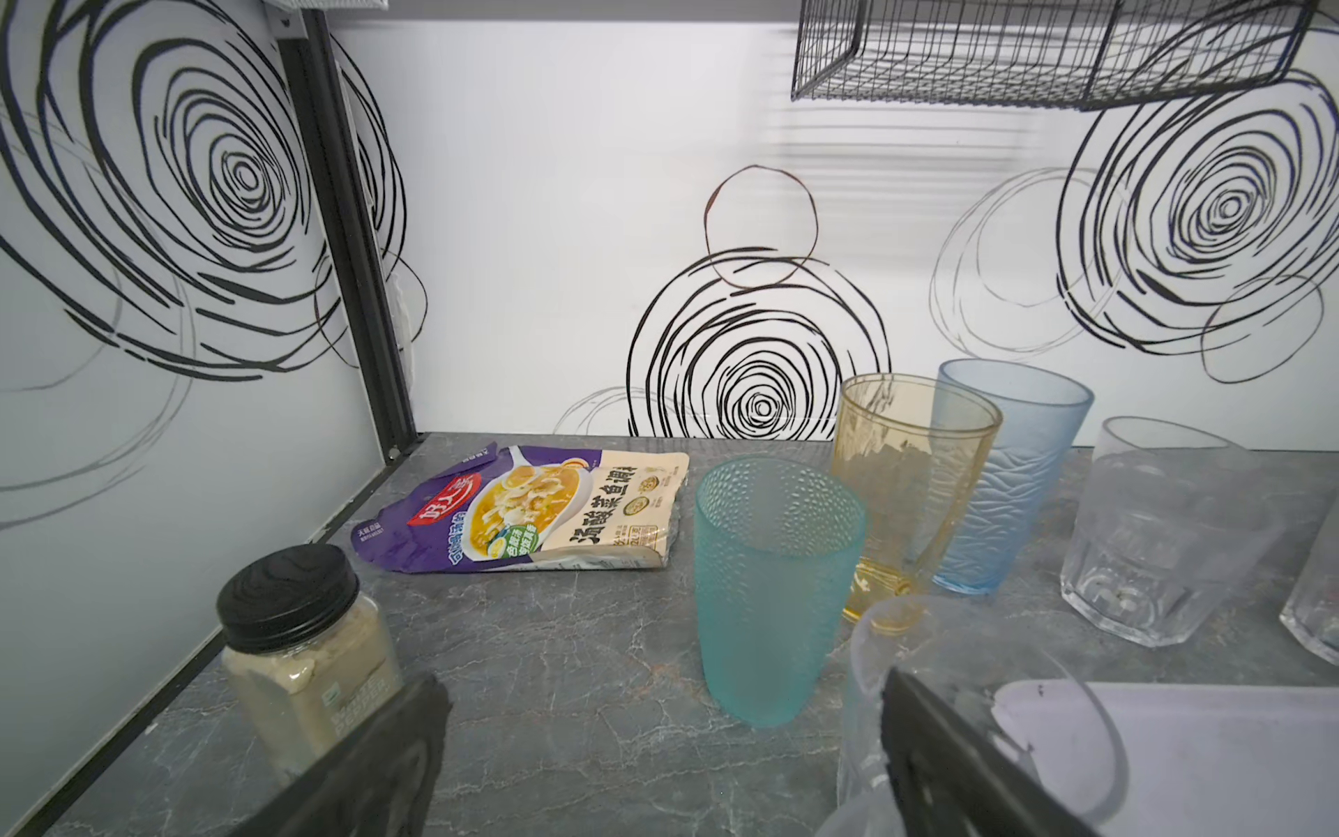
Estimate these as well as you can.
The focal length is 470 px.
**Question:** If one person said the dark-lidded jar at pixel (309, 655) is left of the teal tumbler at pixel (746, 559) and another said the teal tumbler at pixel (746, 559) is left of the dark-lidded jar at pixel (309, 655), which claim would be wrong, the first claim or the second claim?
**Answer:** the second claim

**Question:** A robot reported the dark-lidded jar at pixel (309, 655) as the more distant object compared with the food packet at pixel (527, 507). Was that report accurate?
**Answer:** no

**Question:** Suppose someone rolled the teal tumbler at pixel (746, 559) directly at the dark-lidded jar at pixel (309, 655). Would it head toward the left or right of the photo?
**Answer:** left

